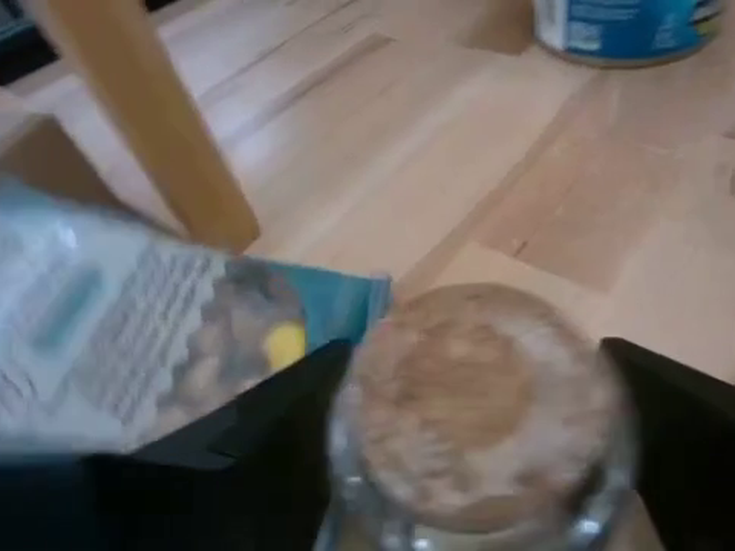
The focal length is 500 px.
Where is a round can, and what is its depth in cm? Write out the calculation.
Location: (610, 32)
Endpoints: (536, 33), (715, 33)
Span in pixels = 715 − 536 = 179 px
Actual span ≈ 7.3 cm
Distance = focal length × actual span ÷ span in pixels = 500 × 7.3 ÷ 179 = 20.4 cm
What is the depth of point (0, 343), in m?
0.084
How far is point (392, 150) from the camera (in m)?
0.191
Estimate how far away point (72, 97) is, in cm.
26.7
